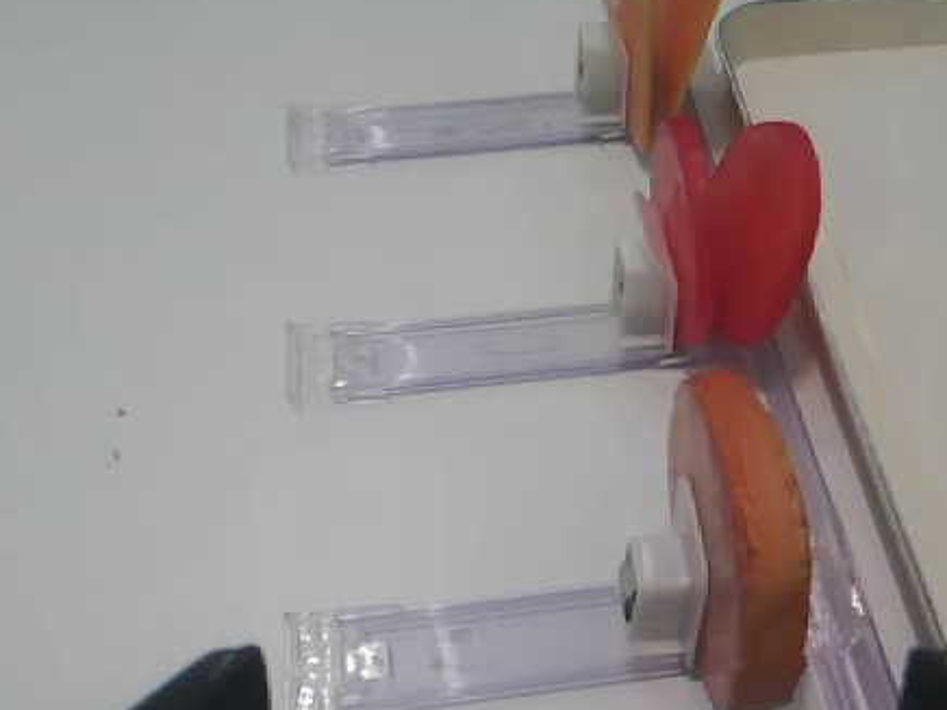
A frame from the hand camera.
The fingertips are 0.202 meters off the table.
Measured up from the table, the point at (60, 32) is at 0.000 meters.
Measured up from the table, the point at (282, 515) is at 0.000 meters.
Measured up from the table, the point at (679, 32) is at 0.060 meters.
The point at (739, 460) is 0.097 meters above the table.
